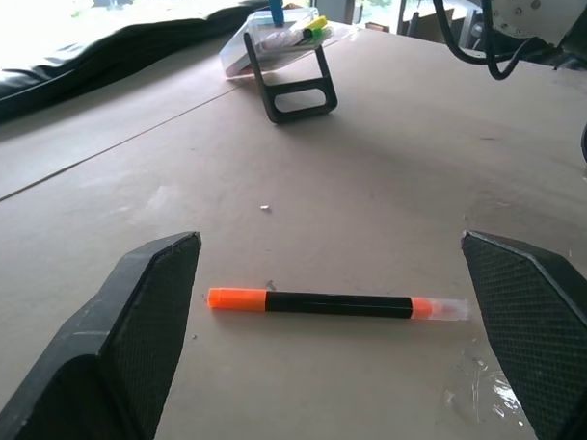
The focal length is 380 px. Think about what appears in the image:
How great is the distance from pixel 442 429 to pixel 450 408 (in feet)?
0.038

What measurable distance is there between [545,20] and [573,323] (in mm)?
279

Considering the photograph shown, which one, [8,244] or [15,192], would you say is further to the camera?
[15,192]

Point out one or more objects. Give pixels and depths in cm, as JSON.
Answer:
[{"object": "pen holder", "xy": [280, 51], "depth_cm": 36.0}]

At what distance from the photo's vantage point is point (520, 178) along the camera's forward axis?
322 mm

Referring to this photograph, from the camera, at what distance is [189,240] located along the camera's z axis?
0.307 ft

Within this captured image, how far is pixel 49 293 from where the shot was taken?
21.3cm

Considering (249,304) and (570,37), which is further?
(570,37)

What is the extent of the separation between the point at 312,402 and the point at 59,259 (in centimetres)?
17.5

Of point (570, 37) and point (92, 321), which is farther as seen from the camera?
point (570, 37)

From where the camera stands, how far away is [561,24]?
25.5 centimetres

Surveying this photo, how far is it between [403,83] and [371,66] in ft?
0.206

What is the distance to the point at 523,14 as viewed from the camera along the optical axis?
261 mm

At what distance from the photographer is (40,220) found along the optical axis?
0.258 metres

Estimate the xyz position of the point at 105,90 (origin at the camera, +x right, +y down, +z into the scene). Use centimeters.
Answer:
(-20.7, -14.4, 41.7)

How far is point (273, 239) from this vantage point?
0.844ft

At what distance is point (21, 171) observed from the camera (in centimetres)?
29.5

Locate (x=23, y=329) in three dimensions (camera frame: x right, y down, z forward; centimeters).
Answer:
(-13.9, 5.7, 19.3)
